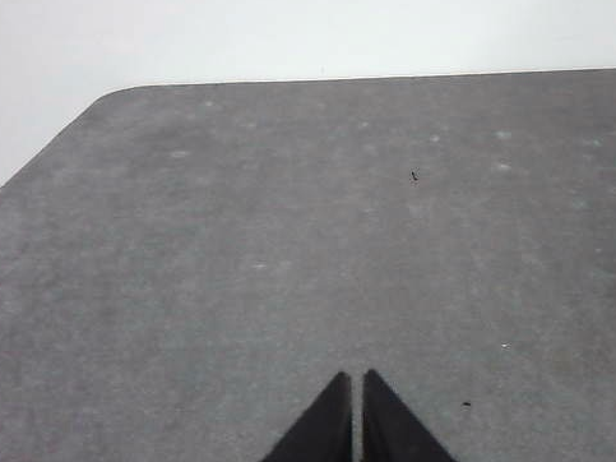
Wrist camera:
Input: Okay, the spot at pixel column 46, row 269 versus the spot at pixel column 440, row 189: which one's closer to the camera? Tell me briefly.
Output: The spot at pixel column 46, row 269, by the look of it.
Input: Under 0.2 m from the camera, the spot at pixel column 93, row 372?
Output: no
Input: The spot at pixel column 38, row 384: more than 0.5 m from the lens or not?
Output: no
Input: how far away is the spot at pixel column 114, row 171 from the camera in this shot
No need to be exact. Tell me briefly.
Output: That's 0.51 m.
Input: What distance is the spot at pixel column 522, row 78 from the camera at? No need to be exact. Tell me briefly.
Output: 0.67 m from the camera.
Input: What's the z-distance of the spot at pixel column 384, row 78 from the camera? No need to be exact. Tell me briefly.
Output: I'd estimate 0.70 m.
Input: Straight-line distance, the spot at pixel column 440, row 189 to the spot at pixel column 93, row 372? No need to be exact. Tell me briefly.
Output: Estimated: 0.28 m.
Input: Now find how far the spot at pixel column 38, row 384 is from the spot at pixel column 114, row 171. No need to be exact. Tell me briefly.
Output: Around 0.25 m, point to point.
